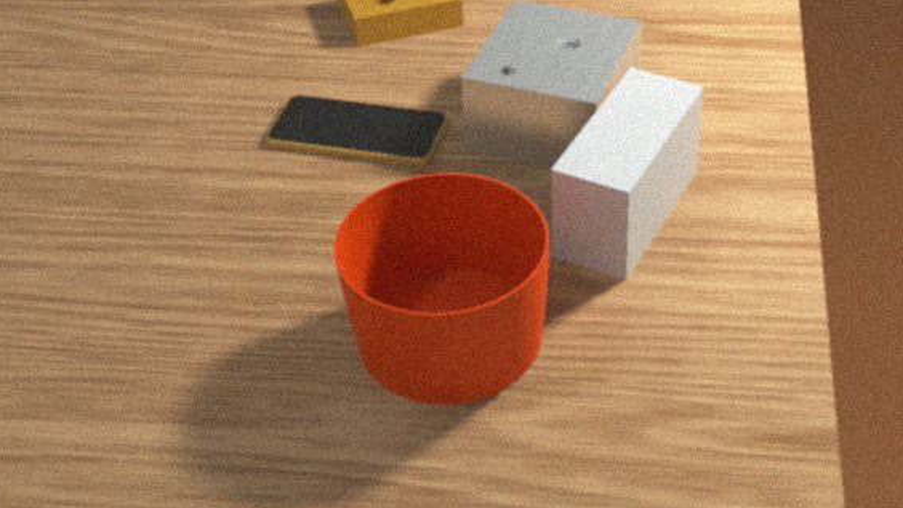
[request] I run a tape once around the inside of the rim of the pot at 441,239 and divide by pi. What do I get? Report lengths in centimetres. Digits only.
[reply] 13.9
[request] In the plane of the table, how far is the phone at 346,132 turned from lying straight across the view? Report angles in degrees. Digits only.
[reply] 16
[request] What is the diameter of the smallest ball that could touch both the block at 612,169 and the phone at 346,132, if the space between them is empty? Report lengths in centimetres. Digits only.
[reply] 14.1
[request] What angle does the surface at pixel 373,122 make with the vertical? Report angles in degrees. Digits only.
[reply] 90
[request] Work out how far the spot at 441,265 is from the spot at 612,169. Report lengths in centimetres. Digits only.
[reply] 14.8
